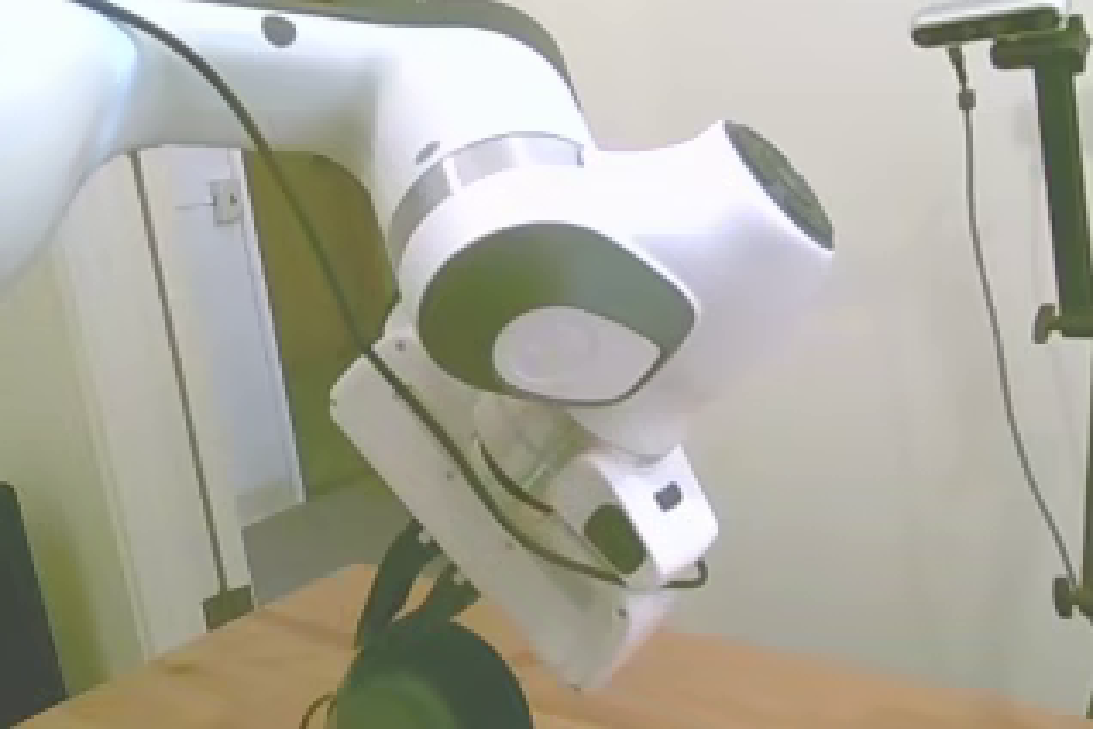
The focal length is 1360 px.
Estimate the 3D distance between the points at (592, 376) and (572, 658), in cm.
17.7
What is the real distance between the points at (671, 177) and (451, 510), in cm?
21.9
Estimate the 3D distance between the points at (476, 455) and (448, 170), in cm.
18.0
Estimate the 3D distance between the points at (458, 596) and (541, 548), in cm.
6.3
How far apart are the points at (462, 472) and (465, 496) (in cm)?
1.2
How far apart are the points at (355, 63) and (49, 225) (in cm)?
15.1
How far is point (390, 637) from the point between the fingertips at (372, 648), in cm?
2.8
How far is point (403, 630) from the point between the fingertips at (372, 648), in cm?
3.9
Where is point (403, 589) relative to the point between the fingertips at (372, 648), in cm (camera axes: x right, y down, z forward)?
2.1, -3.6, -3.7
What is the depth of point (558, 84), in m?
0.56
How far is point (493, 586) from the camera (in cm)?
65.8
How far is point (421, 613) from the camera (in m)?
0.70
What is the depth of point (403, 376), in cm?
65.7
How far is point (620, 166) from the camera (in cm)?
51.6
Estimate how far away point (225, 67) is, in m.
0.52
